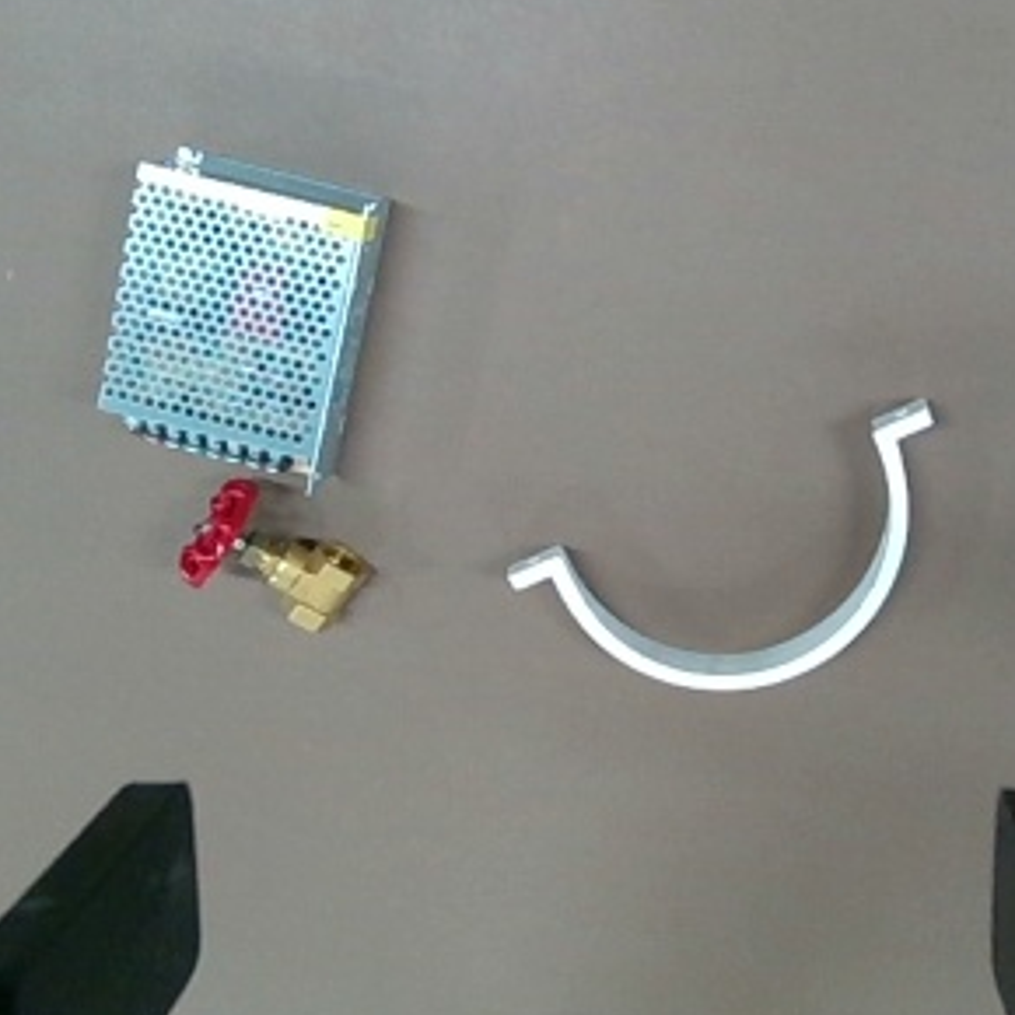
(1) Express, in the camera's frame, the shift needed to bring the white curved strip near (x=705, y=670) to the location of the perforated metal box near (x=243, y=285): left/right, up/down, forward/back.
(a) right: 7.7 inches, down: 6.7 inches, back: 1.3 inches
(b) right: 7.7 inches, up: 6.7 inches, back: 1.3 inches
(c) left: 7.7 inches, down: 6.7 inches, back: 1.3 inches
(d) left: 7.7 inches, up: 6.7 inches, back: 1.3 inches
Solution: (d) left: 7.7 inches, up: 6.7 inches, back: 1.3 inches
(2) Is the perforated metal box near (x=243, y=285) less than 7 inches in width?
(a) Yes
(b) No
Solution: (a) Yes
